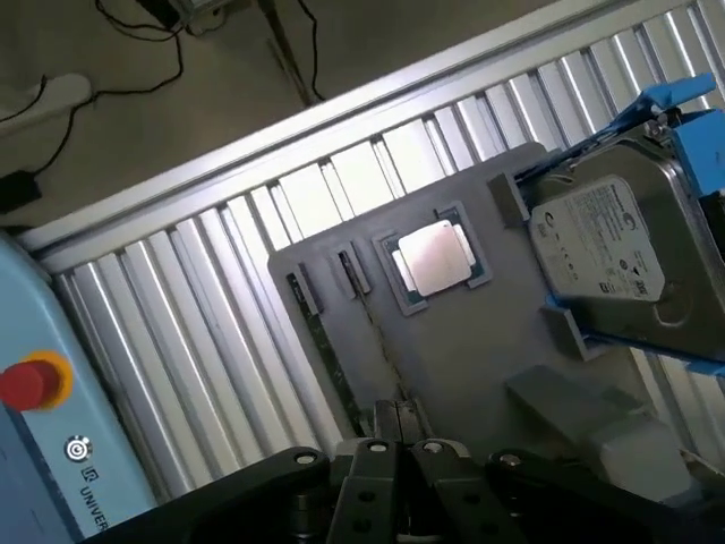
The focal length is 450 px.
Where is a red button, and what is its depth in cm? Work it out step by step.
Location: (31, 382)
Endpoints: (30, 362), (30, 409)
Size in the image = 409 - 362 = 47 px
Real size ≈ 2.8 cm
Depth = focal length · real size / size in the image = 450 · 2.8 / 47 = 26.8 cm
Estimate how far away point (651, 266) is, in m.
0.19
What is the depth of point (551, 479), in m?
0.09
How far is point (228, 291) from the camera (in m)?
0.32
